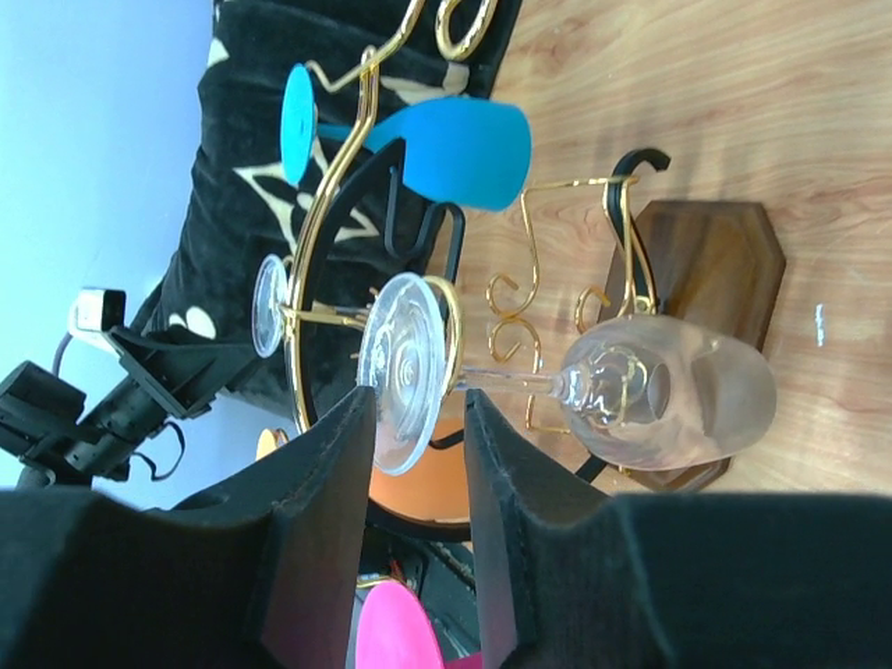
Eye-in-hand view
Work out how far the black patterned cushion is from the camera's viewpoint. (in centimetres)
64 cm.
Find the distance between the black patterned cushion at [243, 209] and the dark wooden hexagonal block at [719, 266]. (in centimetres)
51 cm.
